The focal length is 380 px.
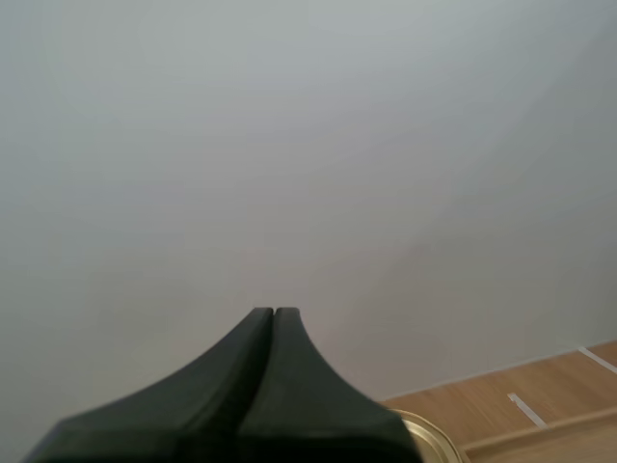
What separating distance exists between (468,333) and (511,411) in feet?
0.505

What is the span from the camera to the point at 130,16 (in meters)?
0.453

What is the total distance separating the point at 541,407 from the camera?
0.487 metres

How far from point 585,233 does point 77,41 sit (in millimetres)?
789

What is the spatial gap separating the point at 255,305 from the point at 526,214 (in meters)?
0.446

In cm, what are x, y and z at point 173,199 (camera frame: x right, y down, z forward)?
(-19.2, -4.3, 50.7)

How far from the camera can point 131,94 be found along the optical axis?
47.0 cm

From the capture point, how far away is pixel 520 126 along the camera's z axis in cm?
55.3

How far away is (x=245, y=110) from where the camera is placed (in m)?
0.493

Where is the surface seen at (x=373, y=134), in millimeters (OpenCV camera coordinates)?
(81, -134, 524)

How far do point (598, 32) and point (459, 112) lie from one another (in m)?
0.234

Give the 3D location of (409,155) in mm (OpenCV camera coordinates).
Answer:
(135, -108, 539)

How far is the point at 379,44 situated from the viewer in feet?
1.642

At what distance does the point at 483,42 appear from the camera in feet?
1.703

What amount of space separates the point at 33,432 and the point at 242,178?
0.501 metres

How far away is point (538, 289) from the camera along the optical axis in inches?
24.68

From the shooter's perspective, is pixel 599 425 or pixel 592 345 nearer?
pixel 599 425

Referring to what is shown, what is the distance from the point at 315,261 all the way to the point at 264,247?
0.079 meters

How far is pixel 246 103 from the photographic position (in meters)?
0.492
